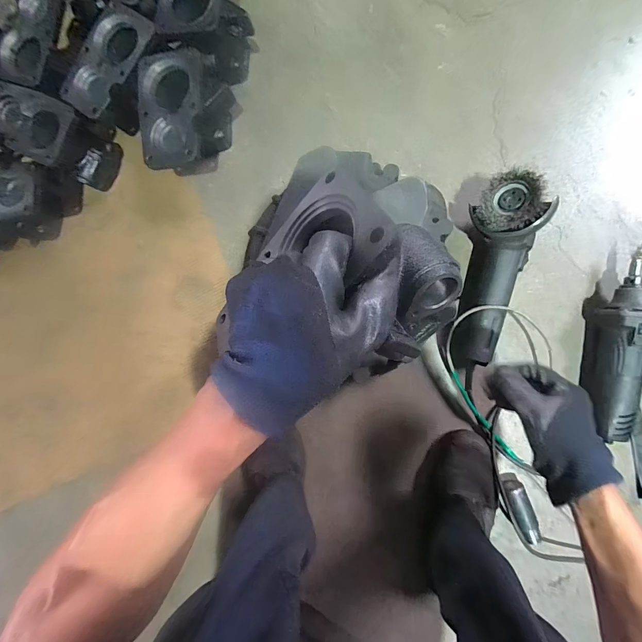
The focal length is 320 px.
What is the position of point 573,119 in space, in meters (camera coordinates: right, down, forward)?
(0.424, -0.339, 0.531)

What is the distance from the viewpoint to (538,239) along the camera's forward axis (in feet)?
1.74

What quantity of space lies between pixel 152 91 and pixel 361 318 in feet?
1.93

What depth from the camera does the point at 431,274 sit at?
0.756 ft

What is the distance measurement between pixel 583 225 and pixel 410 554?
0.63 meters

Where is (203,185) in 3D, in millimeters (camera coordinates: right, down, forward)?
(-233, -270, 626)

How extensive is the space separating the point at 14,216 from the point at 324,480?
747 mm

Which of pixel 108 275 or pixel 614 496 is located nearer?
pixel 614 496

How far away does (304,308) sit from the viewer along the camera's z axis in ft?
0.56

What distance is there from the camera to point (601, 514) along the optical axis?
28.1 cm

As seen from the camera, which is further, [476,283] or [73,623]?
[476,283]

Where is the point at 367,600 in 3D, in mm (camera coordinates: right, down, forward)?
(81, 487, 550)

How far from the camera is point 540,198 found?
426 mm

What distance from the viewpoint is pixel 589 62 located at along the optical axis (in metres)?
0.53

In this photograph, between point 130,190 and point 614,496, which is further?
point 130,190

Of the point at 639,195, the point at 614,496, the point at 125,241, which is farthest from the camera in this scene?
the point at 125,241

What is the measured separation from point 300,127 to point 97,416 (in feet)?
2.37

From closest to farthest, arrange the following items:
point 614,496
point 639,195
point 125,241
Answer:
1. point 614,496
2. point 639,195
3. point 125,241

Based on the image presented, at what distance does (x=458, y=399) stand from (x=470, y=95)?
526 millimetres

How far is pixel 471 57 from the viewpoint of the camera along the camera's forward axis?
549mm

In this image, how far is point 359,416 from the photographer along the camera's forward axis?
59.1cm

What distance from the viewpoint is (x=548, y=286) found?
528mm

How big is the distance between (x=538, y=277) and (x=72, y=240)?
35.44 inches
